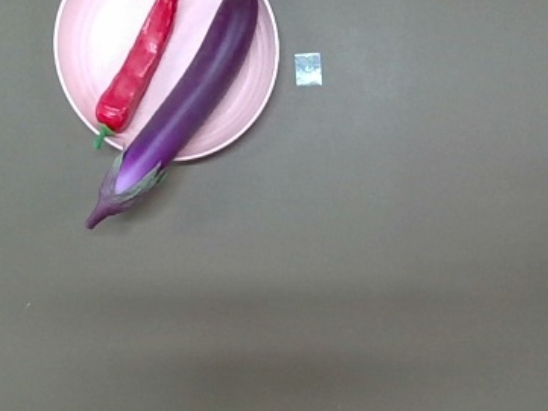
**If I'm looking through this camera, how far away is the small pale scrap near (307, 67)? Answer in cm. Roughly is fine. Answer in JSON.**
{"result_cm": 56}

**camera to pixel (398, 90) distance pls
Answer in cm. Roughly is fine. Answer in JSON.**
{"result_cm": 56}

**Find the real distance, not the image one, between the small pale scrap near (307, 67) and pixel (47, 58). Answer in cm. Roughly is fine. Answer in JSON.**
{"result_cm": 24}

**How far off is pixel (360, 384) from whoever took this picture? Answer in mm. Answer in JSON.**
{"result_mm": 576}

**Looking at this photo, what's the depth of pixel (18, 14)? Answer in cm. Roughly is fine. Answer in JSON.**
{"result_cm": 56}

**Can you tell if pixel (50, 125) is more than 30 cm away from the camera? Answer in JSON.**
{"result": true}

